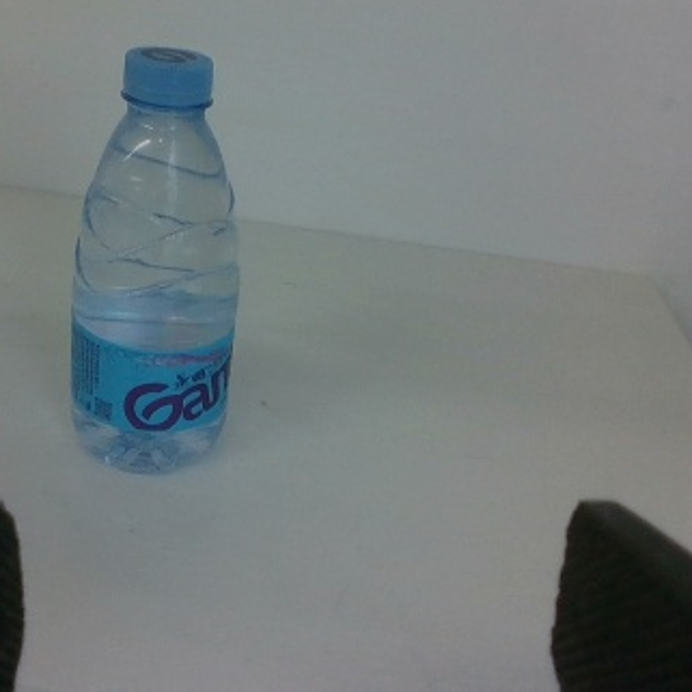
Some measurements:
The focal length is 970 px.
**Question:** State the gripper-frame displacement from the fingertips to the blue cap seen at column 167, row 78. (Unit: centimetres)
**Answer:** Left 3.5 cm, up 2.6 cm, forward 25.2 cm.

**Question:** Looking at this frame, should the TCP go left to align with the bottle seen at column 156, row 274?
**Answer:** Yes.

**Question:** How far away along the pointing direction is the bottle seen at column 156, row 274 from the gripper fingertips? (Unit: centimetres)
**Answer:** 24.5 cm.

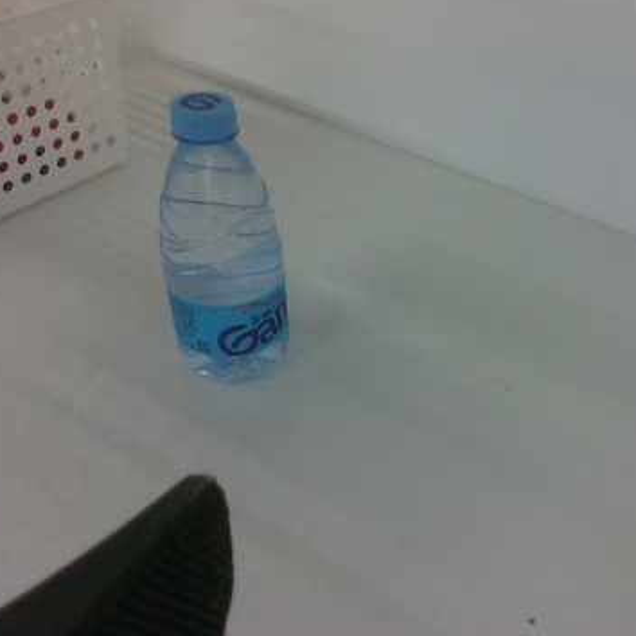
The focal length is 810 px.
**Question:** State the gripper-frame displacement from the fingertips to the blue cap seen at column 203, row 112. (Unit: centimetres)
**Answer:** Left 11.8 cm, up 2.5 cm, forward 30.2 cm.

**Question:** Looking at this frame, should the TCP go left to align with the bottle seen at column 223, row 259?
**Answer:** Yes.

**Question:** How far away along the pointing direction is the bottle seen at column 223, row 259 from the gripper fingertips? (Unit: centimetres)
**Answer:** 30.8 cm.

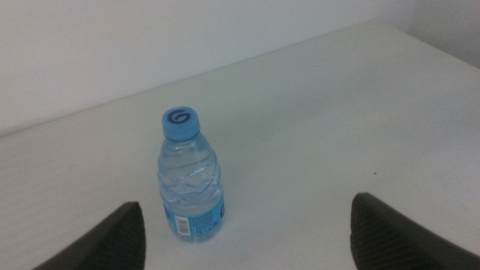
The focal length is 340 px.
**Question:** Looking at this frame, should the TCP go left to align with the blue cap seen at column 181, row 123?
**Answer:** Yes.

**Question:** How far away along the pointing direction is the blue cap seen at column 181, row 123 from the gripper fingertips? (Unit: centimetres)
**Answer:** 17.5 cm.

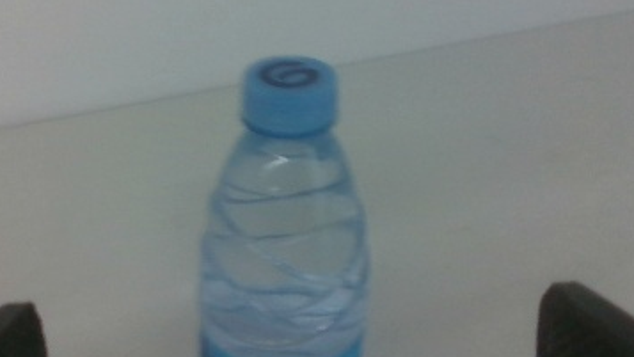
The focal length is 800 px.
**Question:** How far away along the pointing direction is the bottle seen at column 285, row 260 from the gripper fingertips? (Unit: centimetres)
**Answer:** 14.3 cm.

